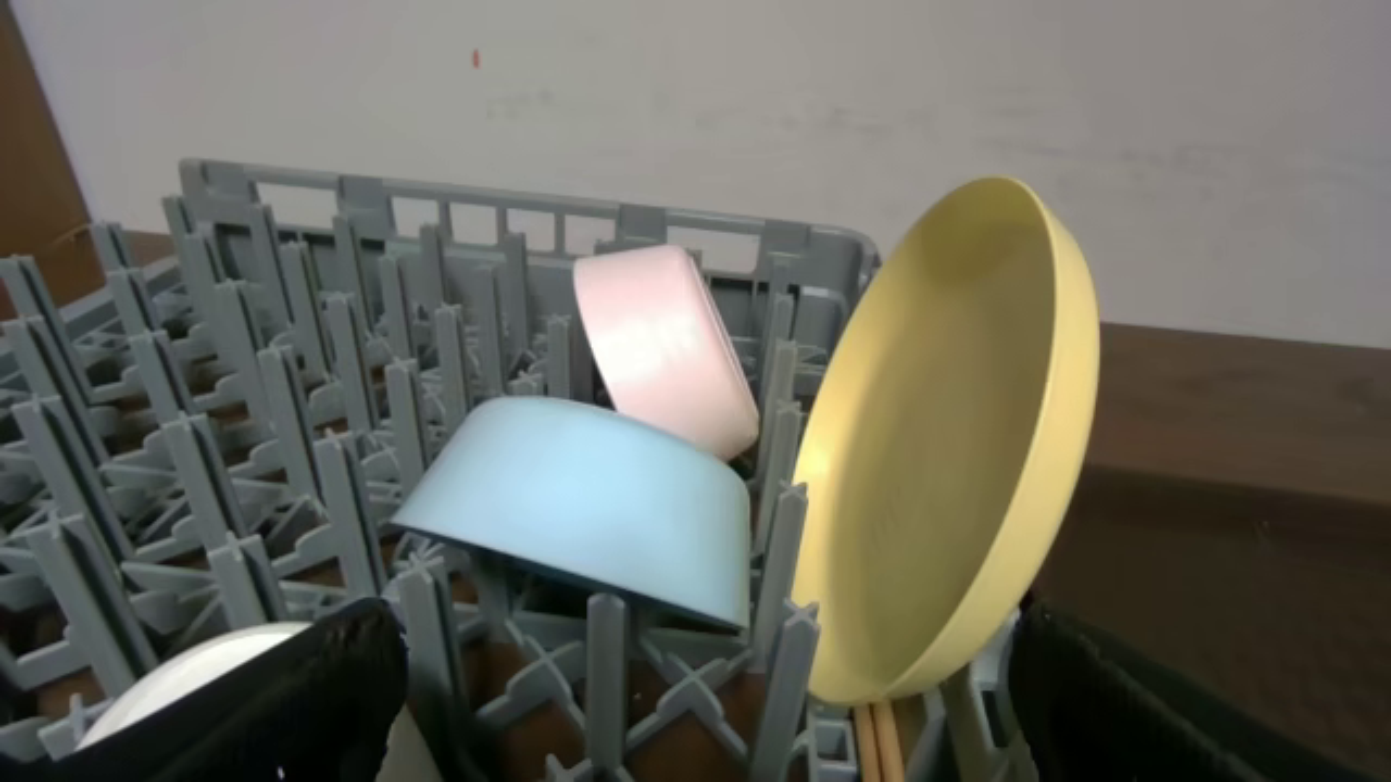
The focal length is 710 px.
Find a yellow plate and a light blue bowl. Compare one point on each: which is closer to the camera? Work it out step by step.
Yellow plate: pixel (944, 444), depth ~ 25.6 cm
Light blue bowl: pixel (568, 487), depth ~ 18.9 cm
Compare the depths: 18.9 < 25.6
Answer: light blue bowl
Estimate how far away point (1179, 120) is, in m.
0.532
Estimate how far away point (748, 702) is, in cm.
26.4
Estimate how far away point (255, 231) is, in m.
0.482
